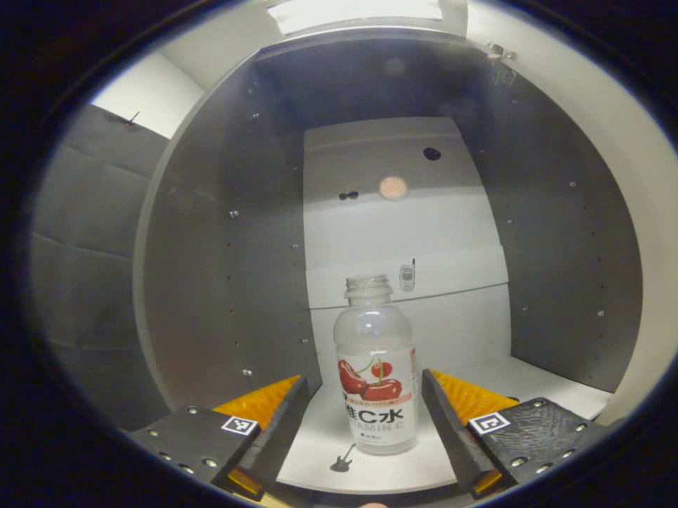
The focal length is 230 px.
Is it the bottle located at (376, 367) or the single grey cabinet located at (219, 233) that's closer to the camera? Pretty sure it's the bottle.
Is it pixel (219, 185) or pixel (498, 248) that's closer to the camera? Pretty sure it's pixel (219, 185).
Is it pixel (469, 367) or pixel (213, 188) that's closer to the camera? Pretty sure it's pixel (213, 188).
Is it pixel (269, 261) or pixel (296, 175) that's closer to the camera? Pretty sure it's pixel (269, 261).
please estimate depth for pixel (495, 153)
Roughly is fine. It's 0.30 m away.
